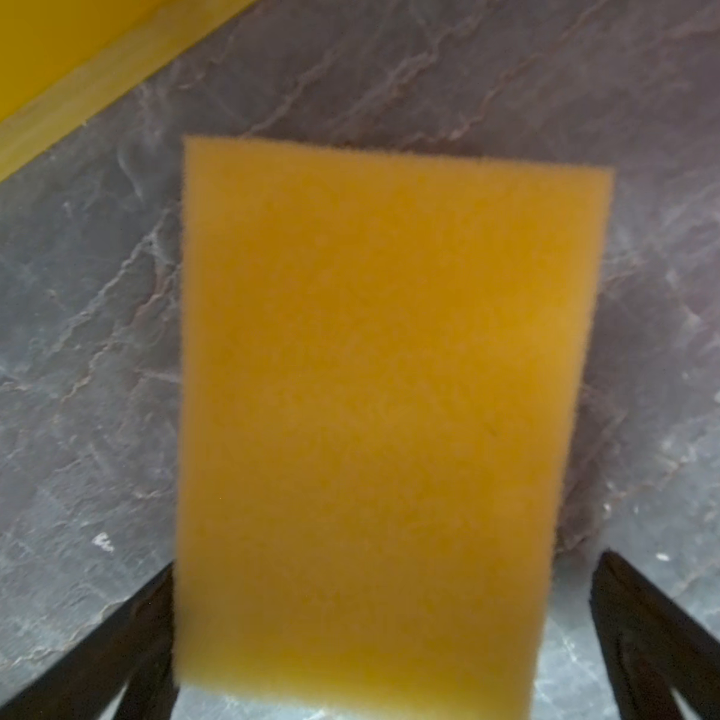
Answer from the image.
1. In 3D, how far are the fingertips from the yellow sponge?
A) 1.3 cm B) 4.1 cm C) 7.3 cm D) 2.3 cm
B) 4.1 cm
